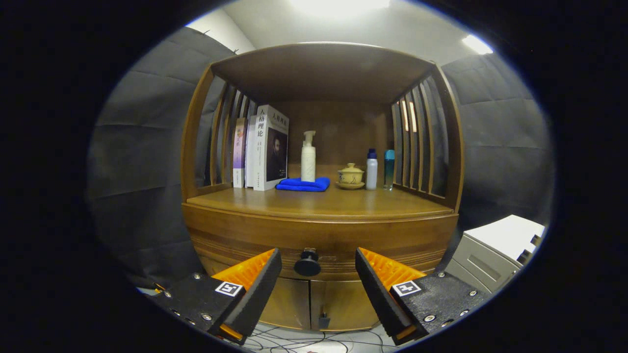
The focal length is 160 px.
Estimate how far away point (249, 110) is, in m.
0.51
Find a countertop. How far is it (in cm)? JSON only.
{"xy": [319, 203], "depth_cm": 30.3}
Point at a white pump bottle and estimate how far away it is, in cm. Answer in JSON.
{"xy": [308, 159], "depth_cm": 48.1}
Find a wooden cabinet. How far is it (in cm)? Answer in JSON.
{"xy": [319, 235], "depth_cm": 22.8}
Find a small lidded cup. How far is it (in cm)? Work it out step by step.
Position in the image: (351, 175)
Opposite edges: (338, 176), (362, 176)
Span in the image = 362 − 338 = 24 px
Actual span ≈ 7.3 cm
Distance = focal length × actual span / span in the image = 160 × 7.3 / 24 = 48.7 cm
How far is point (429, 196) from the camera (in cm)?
31.4
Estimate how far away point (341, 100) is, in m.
0.55
